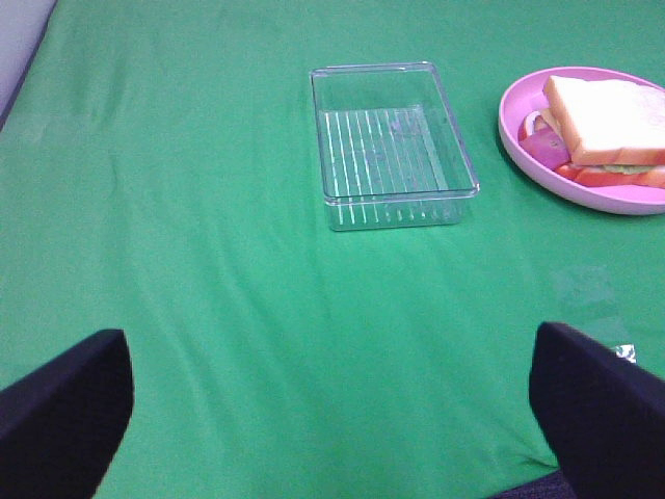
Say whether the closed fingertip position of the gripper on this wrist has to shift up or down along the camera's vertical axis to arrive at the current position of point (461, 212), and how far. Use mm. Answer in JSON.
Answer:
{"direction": "up", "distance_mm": 45}

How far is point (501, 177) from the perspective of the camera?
512 millimetres

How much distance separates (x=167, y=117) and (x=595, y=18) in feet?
1.917

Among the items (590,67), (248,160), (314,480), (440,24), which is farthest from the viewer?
(440,24)

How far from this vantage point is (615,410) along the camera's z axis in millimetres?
90

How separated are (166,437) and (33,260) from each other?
20.2 cm

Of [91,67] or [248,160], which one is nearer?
[248,160]

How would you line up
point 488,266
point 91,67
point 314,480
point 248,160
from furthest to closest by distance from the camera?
point 91,67 → point 248,160 → point 488,266 → point 314,480

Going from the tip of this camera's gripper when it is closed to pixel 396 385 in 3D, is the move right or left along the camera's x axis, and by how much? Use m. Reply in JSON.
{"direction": "right", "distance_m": 0.048}

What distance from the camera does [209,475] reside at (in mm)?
335

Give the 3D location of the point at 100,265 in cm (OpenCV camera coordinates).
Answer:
(-19.5, 3.3, 43.7)

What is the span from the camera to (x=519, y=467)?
34.2cm

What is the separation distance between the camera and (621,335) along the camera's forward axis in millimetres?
404

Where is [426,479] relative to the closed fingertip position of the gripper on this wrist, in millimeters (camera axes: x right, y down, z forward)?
(62, 132, 215)

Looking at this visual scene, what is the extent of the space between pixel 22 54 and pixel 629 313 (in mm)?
705

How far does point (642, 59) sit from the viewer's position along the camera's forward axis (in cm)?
64.7

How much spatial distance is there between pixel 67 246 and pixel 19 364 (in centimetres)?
10.8

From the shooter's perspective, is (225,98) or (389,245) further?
(225,98)

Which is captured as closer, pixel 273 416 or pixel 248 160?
pixel 273 416

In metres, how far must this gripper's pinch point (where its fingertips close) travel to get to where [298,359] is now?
0.275

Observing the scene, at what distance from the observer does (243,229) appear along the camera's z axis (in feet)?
1.523

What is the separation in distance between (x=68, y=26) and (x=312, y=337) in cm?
55.4

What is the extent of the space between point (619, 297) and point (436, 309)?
15.2 centimetres

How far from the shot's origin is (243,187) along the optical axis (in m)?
0.498

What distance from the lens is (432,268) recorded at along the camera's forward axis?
17.35 inches

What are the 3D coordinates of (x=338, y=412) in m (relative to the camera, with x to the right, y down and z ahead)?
(0.005, 0.130, 0.362)

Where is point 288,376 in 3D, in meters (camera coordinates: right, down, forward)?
(-0.031, 0.110, 0.377)
